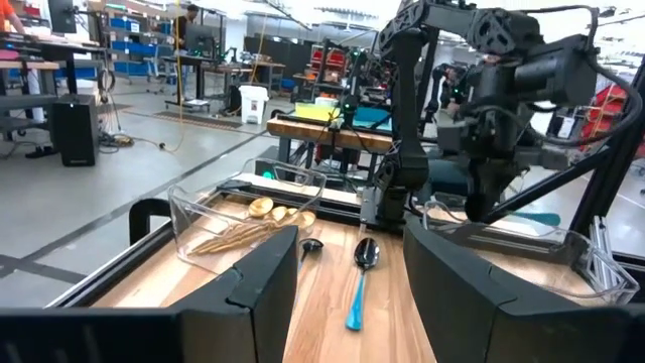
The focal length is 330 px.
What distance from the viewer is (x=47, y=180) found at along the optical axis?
101.55 inches

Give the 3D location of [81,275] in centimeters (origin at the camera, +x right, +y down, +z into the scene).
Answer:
(-121.5, 45.8, 160.9)

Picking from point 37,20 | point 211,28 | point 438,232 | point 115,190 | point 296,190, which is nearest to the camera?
point 438,232

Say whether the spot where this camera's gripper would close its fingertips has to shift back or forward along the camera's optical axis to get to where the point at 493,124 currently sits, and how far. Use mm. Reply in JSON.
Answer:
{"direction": "forward", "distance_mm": 304}

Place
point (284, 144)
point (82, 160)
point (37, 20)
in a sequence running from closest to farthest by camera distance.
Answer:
1. point (284, 144)
2. point (82, 160)
3. point (37, 20)

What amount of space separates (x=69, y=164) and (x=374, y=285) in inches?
136.68

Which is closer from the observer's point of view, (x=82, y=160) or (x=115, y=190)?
(x=115, y=190)

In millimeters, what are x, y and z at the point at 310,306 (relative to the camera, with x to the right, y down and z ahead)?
(-18, 164, 438)

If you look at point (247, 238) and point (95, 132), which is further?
point (95, 132)

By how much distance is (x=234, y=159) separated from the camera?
3687 millimetres

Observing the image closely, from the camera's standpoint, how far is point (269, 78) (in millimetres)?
5331

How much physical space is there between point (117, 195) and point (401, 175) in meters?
2.576

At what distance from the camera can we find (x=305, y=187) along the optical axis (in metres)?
0.794

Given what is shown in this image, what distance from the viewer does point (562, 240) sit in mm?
647

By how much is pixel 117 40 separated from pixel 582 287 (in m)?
6.359

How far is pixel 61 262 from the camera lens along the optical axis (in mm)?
1690

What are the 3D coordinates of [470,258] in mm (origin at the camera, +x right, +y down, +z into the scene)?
(35, 18, 78)

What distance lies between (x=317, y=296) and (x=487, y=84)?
37.0 centimetres

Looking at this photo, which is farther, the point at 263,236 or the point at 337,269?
the point at 263,236

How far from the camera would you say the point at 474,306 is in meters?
0.066

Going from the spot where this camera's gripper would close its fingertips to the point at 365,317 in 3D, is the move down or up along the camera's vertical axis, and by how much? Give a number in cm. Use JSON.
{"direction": "down", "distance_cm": 15.8}

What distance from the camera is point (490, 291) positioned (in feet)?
0.207

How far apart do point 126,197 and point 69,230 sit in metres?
0.552

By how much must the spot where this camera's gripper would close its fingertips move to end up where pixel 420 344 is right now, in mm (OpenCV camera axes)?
(109, 179, 291)

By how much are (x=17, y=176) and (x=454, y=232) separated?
131.46 inches

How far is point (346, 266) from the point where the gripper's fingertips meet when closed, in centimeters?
44.5

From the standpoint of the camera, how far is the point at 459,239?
2.157ft
